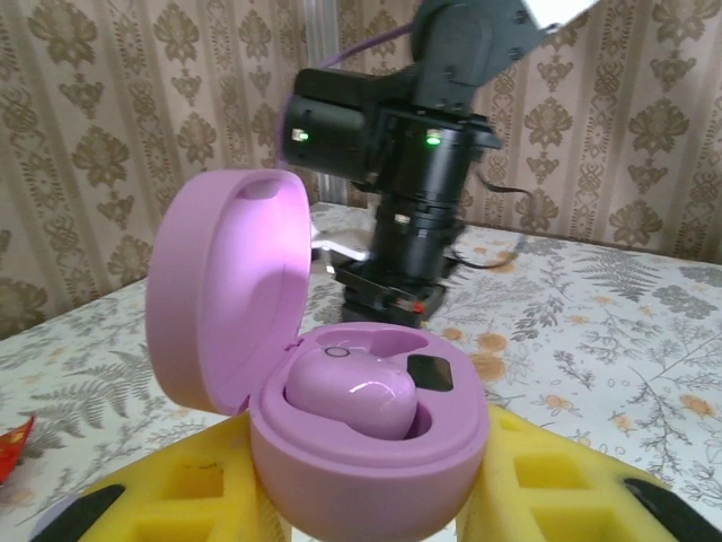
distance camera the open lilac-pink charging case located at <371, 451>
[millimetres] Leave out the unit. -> 57
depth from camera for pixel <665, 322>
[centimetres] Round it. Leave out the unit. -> 44
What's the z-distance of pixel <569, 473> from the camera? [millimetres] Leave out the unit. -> 67
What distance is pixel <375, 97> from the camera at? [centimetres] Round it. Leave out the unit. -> 27
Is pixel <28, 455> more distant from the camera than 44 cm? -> no
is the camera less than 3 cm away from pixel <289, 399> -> no
